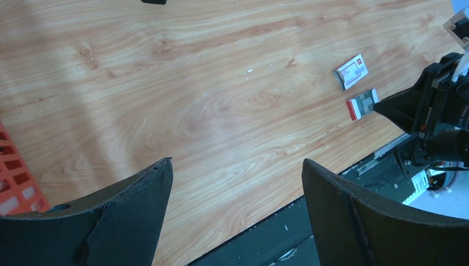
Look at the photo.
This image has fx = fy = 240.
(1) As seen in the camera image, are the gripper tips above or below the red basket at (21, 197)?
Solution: Above
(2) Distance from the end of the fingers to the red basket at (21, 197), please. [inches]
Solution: Approx. 7.6 inches
